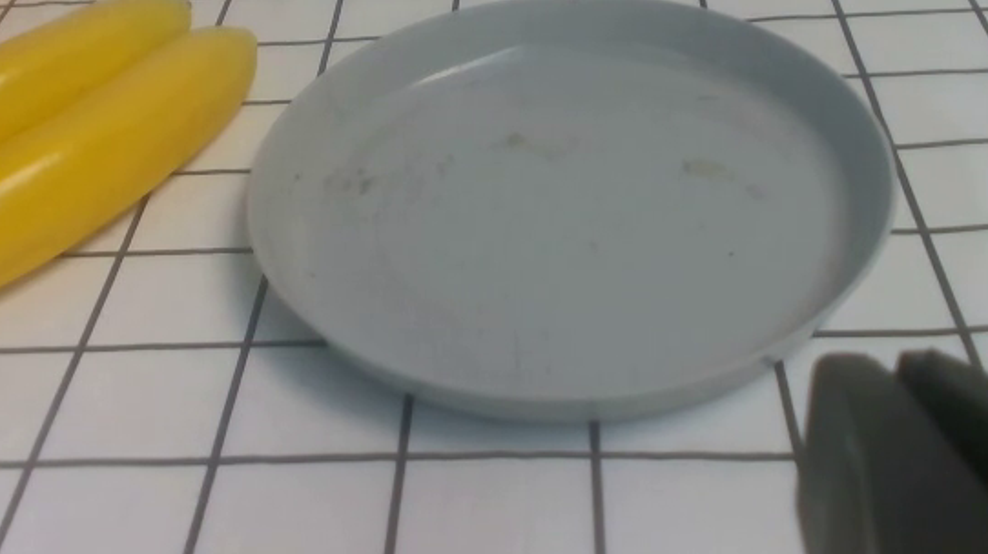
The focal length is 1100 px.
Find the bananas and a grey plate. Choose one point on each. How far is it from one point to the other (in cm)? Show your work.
Bananas: at (59, 139), depth ≈ 34.5 cm
Grey plate: at (567, 194), depth ≈ 35.3 cm
Gap across the image ≈ 16.0 cm
Depth gap = 35.3 - 34.5 = 0.8 cm
Straight-line distance = √(gap across the image² + depth gap²) = √(16.0² + 0.8²) = 16.0 cm
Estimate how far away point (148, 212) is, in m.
0.370
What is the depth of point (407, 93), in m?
0.399
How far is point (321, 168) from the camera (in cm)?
37.0
